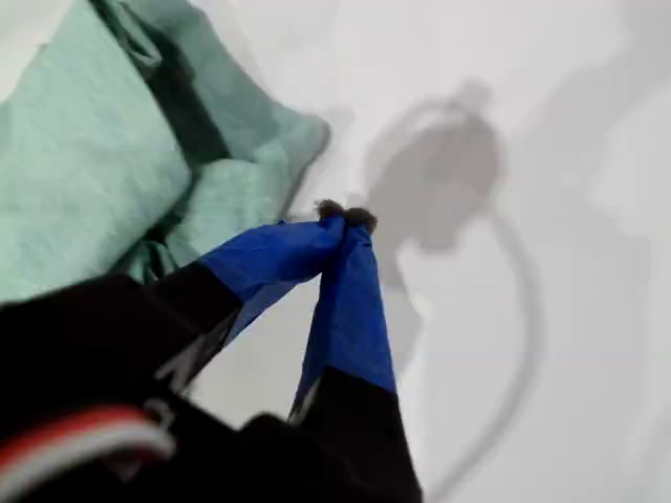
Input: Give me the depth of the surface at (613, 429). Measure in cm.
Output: 22.9 cm from the camera.
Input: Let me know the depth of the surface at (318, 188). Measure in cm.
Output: Roughly 25.3 cm from the viewpoint.
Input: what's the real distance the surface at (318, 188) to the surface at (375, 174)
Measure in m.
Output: It comes to 0.029 m.
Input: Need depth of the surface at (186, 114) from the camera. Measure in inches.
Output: That's 10.3 in.
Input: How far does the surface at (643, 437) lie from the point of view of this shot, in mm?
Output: Around 227 mm.
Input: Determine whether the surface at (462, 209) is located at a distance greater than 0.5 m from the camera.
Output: no
